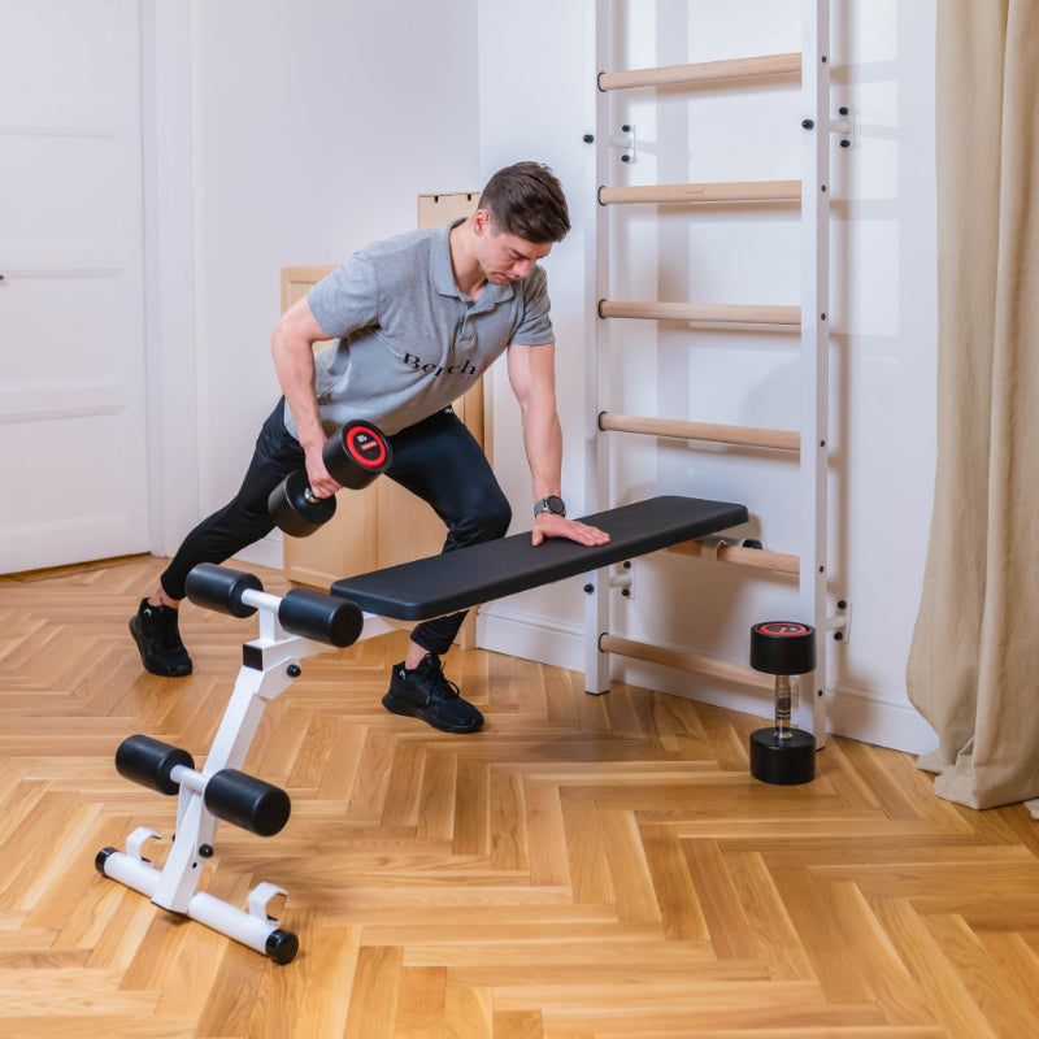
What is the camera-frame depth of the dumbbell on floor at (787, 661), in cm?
259.4
